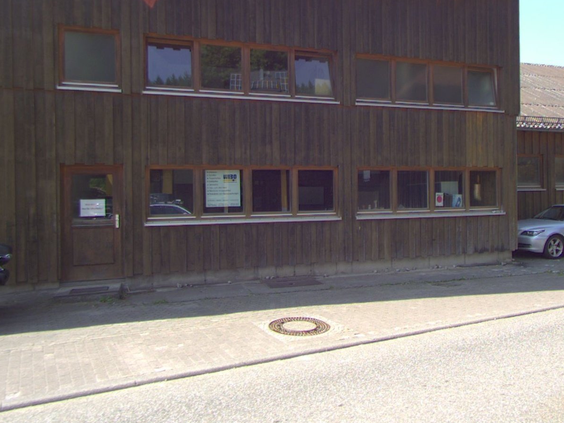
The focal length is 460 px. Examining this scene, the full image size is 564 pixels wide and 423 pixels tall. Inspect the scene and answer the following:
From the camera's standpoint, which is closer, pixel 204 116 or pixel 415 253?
pixel 204 116

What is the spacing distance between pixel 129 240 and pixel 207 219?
146cm

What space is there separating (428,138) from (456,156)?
0.89 meters

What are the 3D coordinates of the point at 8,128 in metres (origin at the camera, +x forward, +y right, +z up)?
(8.17, -4.71, 1.38)

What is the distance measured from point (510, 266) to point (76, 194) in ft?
30.2

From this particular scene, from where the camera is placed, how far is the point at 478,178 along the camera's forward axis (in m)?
11.9

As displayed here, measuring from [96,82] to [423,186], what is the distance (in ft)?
23.8

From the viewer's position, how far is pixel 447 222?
35.7 ft

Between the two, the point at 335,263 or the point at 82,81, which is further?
the point at 335,263

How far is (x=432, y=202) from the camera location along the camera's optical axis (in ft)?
37.5

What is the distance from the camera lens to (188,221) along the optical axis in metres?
9.13

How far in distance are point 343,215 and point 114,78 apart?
5.24 m

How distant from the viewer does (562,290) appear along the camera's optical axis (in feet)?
25.8

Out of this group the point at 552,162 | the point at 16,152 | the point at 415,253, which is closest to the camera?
the point at 16,152

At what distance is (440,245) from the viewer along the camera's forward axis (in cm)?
1082

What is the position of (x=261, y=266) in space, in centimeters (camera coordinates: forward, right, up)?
(967, -43, -108)

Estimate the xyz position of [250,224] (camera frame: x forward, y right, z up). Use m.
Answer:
(9.48, -0.64, -0.25)

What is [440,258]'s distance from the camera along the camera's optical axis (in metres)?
10.9

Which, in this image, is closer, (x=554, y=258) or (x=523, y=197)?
(x=554, y=258)

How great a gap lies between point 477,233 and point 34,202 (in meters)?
9.51

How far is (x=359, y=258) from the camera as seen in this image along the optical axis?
1032 centimetres

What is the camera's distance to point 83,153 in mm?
8507

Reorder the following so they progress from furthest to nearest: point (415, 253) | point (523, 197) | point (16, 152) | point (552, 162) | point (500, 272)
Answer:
1. point (552, 162)
2. point (523, 197)
3. point (415, 253)
4. point (500, 272)
5. point (16, 152)
